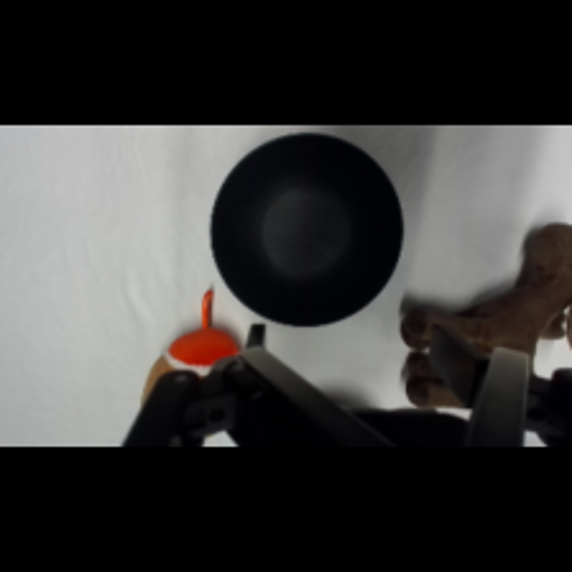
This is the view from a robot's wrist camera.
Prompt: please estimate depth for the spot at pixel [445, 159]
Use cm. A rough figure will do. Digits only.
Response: 32

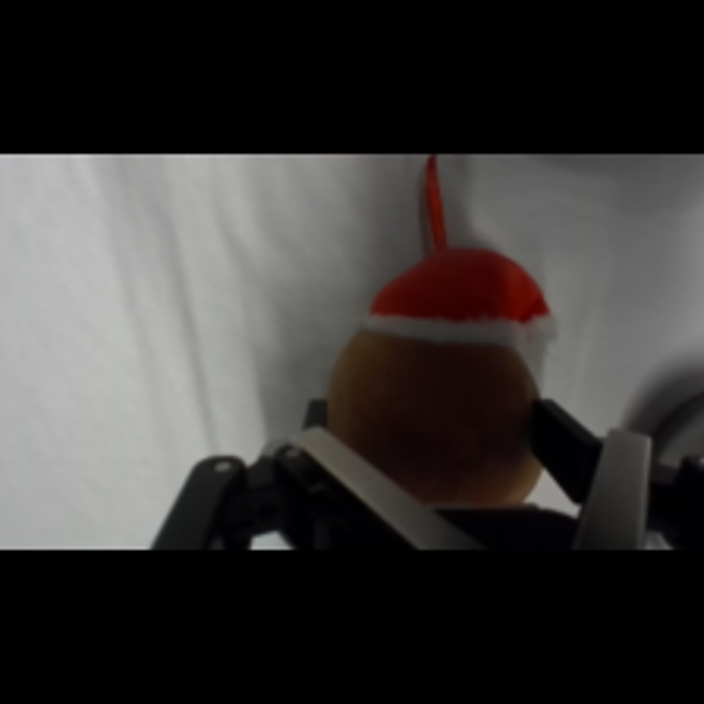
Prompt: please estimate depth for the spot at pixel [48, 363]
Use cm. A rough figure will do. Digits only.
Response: 22

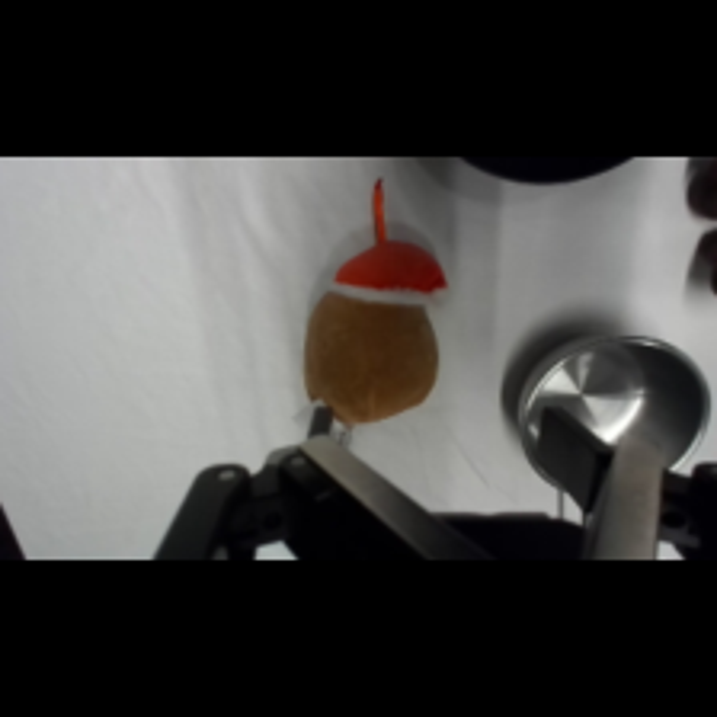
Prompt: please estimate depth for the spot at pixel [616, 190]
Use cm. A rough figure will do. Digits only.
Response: 28

